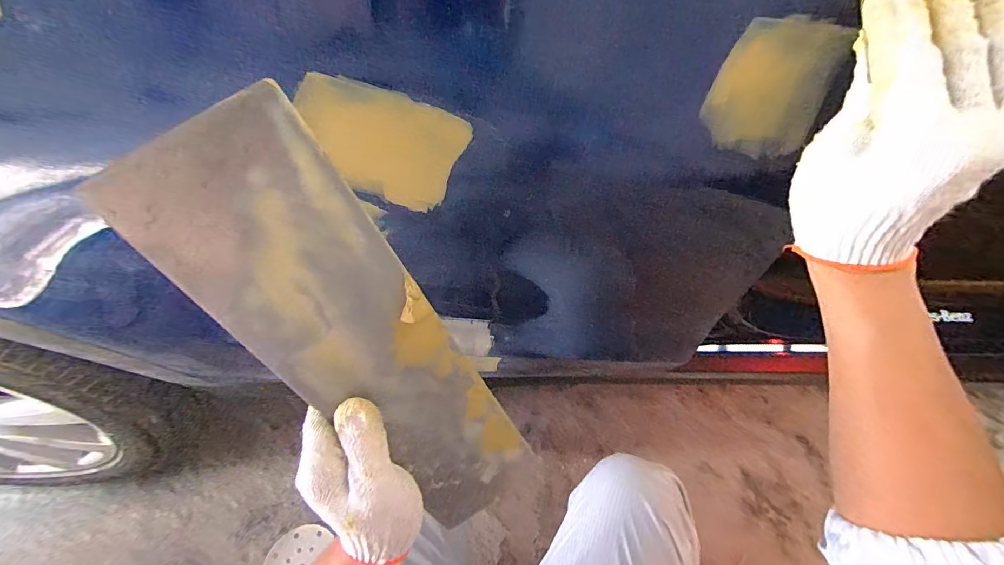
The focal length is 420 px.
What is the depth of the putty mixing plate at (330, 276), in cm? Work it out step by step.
Edge pixels: (179, 123), (457, 523)
Real size ≈ 31.3 cm
Apparent size = sqrt((457 - 179)^2 + (523 - 123)^2) = 487 px
Distance = focal length * real size / apparent size = 420 * 31.3 / 487 = 27.0 cm
